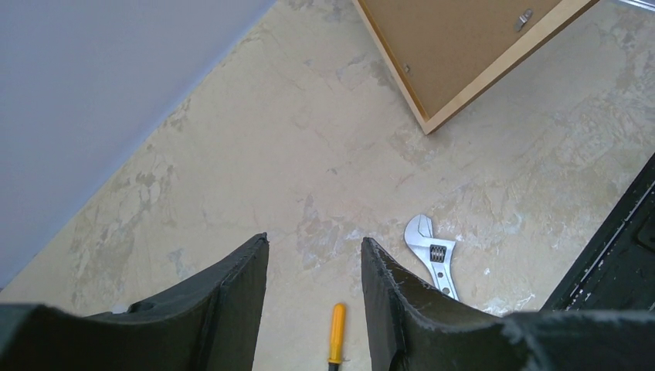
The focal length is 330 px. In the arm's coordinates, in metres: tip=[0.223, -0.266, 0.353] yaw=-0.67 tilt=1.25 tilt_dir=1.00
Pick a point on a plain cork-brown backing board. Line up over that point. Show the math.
Plain cork-brown backing board: pixel (458, 61)
Where the gripper would land: (390, 298)
Gap right in the image ~ 0.110 m
Gap up in the image ~ 0.254 m
Image right, in the arm's axes = (cos(yaw), sin(yaw)) = (cos(-0.67), sin(-0.67)) = (0.784, -0.621)
Image up, in the arm's axes = (-sin(yaw), cos(yaw)) = (0.621, 0.784)
Move = gap right * image right + gap up * image up = 0.110 * (0.784, -0.621) + 0.254 * (0.621, 0.784) = (0.244, 0.131) m
Target = tip + move = (0.223, -0.266) + (0.244, 0.131) = (0.467, -0.135) m
Length of the move = sqrt(0.244**2 + 0.131**2) = 0.277 m
Already lined up (within 0.02 m)? 0.277 >= 0.02, so no
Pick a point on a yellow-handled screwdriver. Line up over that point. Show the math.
Yellow-handled screwdriver: pixel (340, 308)
Where the gripper would land: (390, 298)
Gap right in the image ~ -0.066 m
Gap up in the image ~ -0.014 m
Image right, in the arm's axes = (cos(yaw), sin(yaw)) = (cos(-0.67), sin(-0.67)) = (0.784, -0.621)
Image up, in the arm's axes = (-sin(yaw), cos(yaw)) = (0.621, 0.784)
Move = gap right * image right + gap up * image up = -0.066 * (0.784, -0.621) + (-0.014) * (0.621, 0.784) = (-0.060, 0.030) m
Target = tip + move = (0.223, -0.266) + (-0.060, 0.030) = (0.163, -0.236) m
Length of the move = sqrt((-0.060)**2 + 0.030**2) = 0.067 m
Already lined up (within 0.02 m)? 0.067 >= 0.02, so no
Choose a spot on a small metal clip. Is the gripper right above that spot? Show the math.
Small metal clip: pixel (524, 18)
Where the gripper would land: (390, 298)
Gap right in the image ~ 0.158 m
Gap up in the image ~ 0.226 m
Image right, in the arm's axes = (cos(yaw), sin(yaw)) = (cos(-0.67), sin(-0.67)) = (0.784, -0.621)
Image up, in the arm's axes = (-sin(yaw), cos(yaw)) = (0.621, 0.784)
Move = gap right * image right + gap up * image up = 0.158 * (0.784, -0.621) + 0.226 * (0.621, 0.784) = (0.264, 0.079) m
Target = tip + move = (0.223, -0.266) + (0.264, 0.079) = (0.487, -0.187) m
Length of the move = sqrt(0.264**2 + 0.079**2) = 0.276 m
Lined up (within 0.02 m)? 0.276 >= 0.02, so no
